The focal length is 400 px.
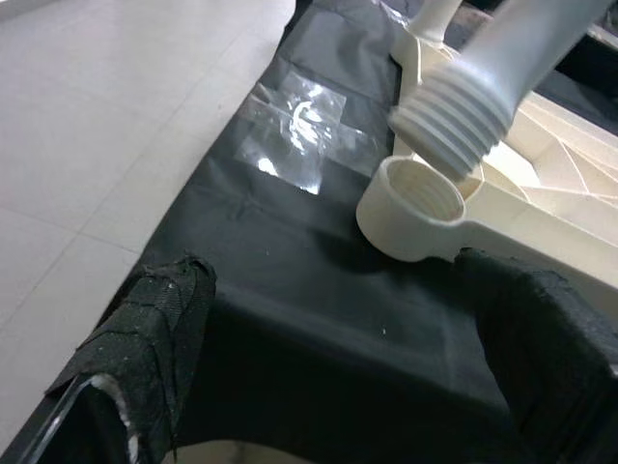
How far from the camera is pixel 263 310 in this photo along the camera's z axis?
0.570 feet

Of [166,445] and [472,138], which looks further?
[472,138]

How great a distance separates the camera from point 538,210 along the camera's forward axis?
0.254 m

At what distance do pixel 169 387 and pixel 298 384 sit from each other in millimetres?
137

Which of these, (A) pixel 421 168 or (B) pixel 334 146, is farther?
(B) pixel 334 146

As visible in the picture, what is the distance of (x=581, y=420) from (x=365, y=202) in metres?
0.175

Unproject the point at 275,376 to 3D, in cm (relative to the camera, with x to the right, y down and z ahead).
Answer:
(-1.6, 7.4, 19.4)

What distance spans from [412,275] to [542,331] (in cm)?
17.2

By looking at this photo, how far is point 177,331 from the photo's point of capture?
0.072 metres

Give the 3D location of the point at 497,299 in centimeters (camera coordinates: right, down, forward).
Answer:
(4.2, 1.6, 8.5)

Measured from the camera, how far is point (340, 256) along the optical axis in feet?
0.729

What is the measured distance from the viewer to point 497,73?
0.182m

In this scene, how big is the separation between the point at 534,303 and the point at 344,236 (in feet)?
0.540

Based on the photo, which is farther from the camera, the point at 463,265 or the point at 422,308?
the point at 422,308

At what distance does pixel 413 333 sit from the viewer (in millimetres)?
210

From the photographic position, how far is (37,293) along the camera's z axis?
819mm

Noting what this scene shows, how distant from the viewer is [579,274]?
0.716ft
